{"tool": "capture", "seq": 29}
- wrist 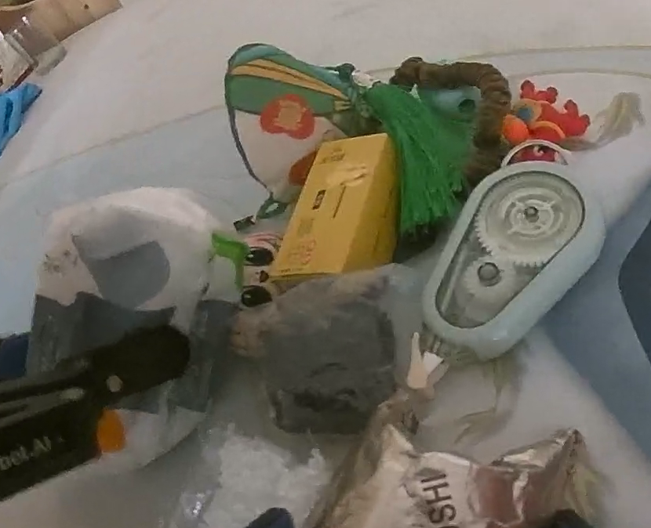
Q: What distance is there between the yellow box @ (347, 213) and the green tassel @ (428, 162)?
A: 4 cm
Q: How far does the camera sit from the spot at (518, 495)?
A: 11 cm
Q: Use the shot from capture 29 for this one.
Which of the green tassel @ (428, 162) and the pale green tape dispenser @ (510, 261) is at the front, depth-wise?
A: the pale green tape dispenser
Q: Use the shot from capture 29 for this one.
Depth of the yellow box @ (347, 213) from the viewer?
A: 21 cm
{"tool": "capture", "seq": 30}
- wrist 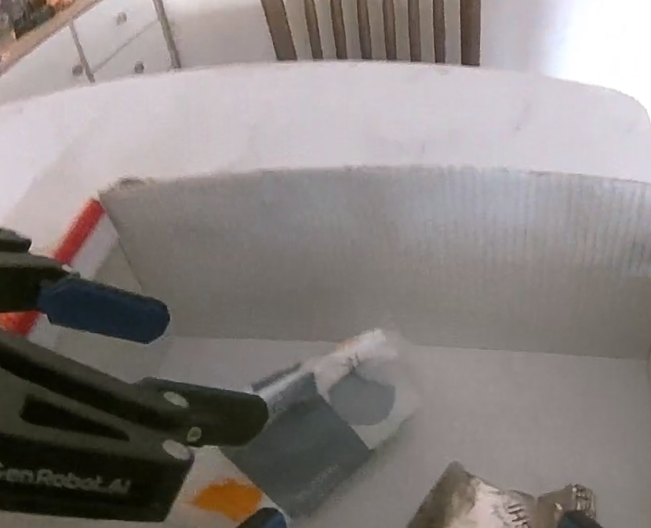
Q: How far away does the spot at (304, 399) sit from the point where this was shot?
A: 22 cm
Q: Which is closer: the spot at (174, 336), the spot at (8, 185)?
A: the spot at (174, 336)
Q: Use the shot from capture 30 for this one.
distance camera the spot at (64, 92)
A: 74 cm
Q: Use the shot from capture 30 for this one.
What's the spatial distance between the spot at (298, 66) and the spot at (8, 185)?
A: 34 cm
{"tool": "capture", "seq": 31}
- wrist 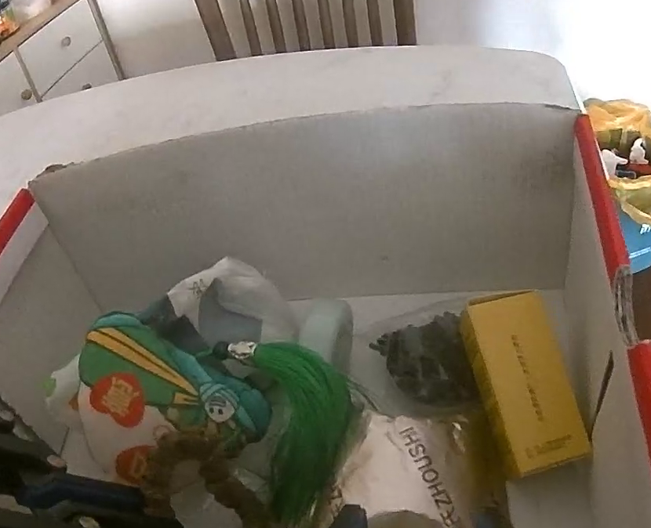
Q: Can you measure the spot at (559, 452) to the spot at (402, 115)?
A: 15 cm
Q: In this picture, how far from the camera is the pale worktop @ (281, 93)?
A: 53 cm
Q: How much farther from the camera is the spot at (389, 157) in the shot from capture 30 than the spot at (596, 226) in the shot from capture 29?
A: 26 cm
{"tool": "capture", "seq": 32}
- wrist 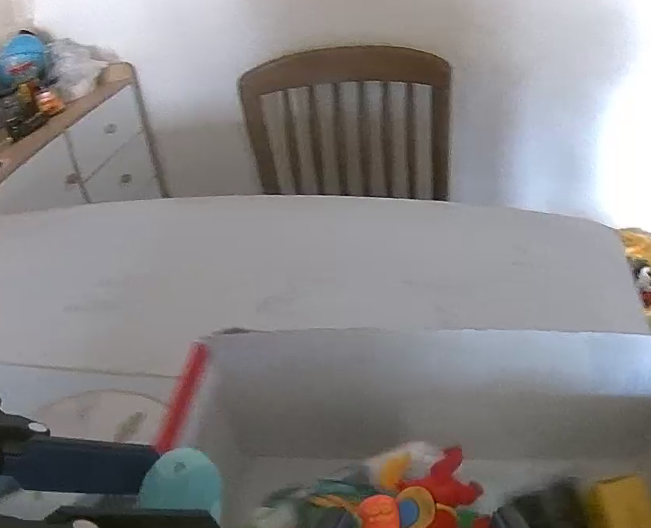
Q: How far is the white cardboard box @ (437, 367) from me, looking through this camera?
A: 33 cm
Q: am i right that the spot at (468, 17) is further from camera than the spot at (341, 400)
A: yes
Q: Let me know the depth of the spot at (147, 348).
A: 52 cm
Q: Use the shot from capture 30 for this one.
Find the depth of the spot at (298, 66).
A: 60 cm
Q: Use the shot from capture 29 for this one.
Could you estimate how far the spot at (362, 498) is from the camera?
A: 12 cm
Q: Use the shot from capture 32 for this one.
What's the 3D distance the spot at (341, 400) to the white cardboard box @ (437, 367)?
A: 6 cm
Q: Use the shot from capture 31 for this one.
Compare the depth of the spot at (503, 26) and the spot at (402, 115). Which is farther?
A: the spot at (503, 26)
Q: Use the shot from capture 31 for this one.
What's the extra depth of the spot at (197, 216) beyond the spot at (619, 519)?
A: 14 cm
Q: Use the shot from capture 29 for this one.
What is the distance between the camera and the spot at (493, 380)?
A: 18 cm
